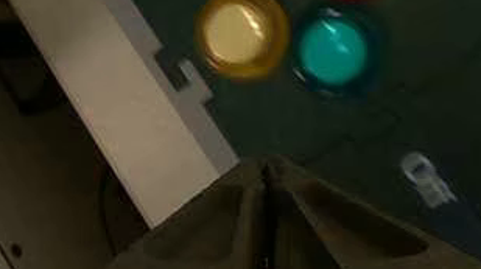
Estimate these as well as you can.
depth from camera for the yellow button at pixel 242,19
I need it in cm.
about 22.4 centimeters
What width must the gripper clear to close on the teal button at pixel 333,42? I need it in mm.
about 22 millimeters
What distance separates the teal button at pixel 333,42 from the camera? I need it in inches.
about 8.5 inches
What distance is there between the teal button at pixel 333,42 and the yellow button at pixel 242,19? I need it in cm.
about 3.2 centimeters
